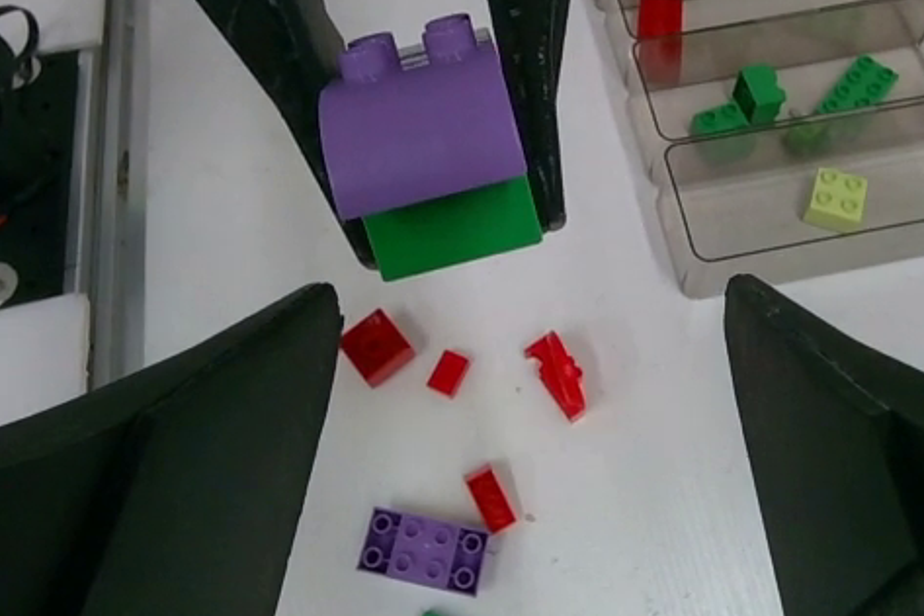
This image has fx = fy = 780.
### to line up with the red lego seen at <374, 343>, should the gripper go left or right?
left

### Is the small green brick seen at <756, 92> to the left or right of the gripper in the image?
right

### To reach the red lego seen at <374, 343>, which vertical direction in the picture must the small green brick seen at <756, 92> travel?
down

